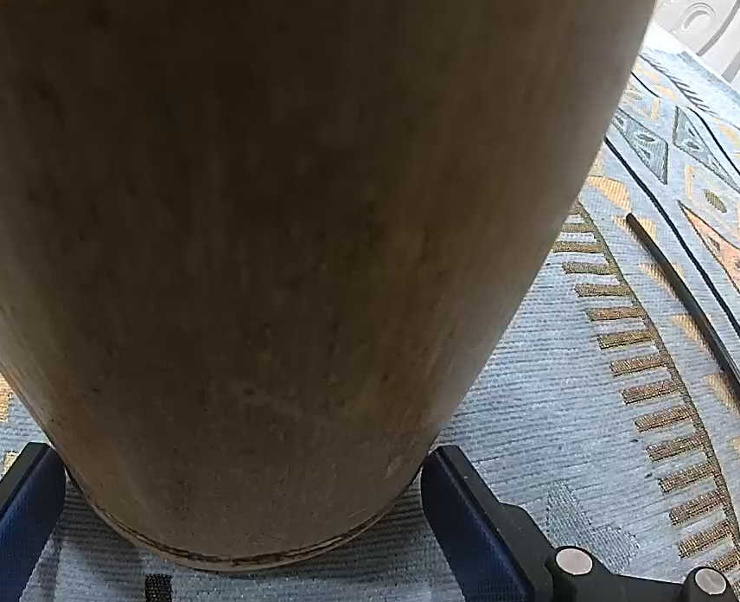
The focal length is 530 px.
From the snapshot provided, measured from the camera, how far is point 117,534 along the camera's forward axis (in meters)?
0.105

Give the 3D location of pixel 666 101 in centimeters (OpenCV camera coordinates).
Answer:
(22.8, -14.1, 33.2)

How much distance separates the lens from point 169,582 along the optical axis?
101mm

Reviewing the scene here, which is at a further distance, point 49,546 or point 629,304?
point 629,304

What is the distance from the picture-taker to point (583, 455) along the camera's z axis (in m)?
0.142

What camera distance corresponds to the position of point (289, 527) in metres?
0.087

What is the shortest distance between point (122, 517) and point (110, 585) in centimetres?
2.4

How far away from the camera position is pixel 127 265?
3.8cm

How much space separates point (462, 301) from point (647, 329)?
0.156m

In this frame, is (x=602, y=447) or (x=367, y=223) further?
(x=602, y=447)

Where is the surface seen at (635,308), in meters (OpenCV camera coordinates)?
(0.102, 0.002, 0.185)

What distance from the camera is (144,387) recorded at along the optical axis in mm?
51

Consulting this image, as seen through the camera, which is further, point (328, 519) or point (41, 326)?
point (328, 519)

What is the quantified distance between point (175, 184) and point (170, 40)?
0.034 ft

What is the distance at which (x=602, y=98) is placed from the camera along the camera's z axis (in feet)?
0.148

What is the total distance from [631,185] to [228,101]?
0.856 ft

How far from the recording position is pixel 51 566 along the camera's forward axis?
0.312 feet
